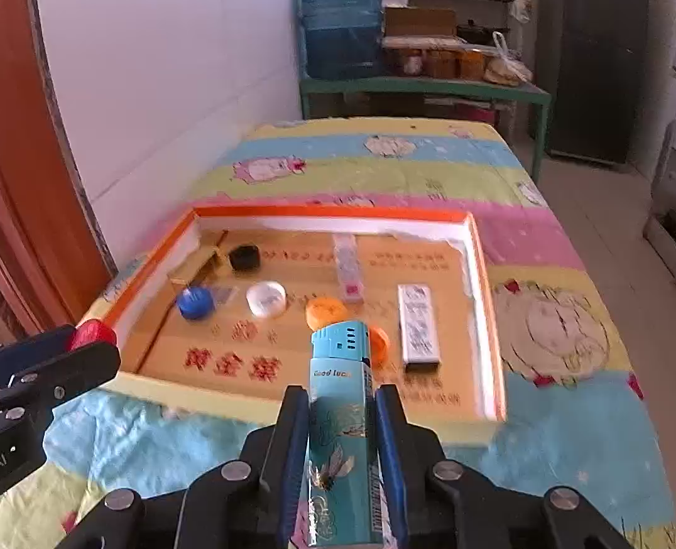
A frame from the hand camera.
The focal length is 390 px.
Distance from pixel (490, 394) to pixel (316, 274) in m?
0.186m
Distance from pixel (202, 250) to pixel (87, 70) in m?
0.254m
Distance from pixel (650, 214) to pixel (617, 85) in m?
0.920m
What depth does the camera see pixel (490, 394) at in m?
0.222m
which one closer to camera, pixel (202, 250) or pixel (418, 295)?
pixel (418, 295)
